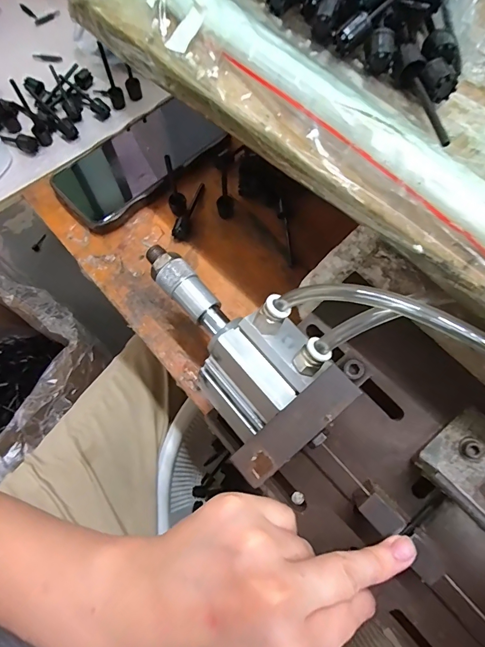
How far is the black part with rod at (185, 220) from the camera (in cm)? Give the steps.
Edge pixels: (201, 183), (180, 241)
Actual size ~ 5.6 cm
Size in the image = sqrt((201 - 180)**2 + (241 - 183)**2) = 62 px
Focal length ~ 380 px
Distance from the camera = focal length * actual size / size in the image = 380 * 5.6 / 62 = 34.3 cm
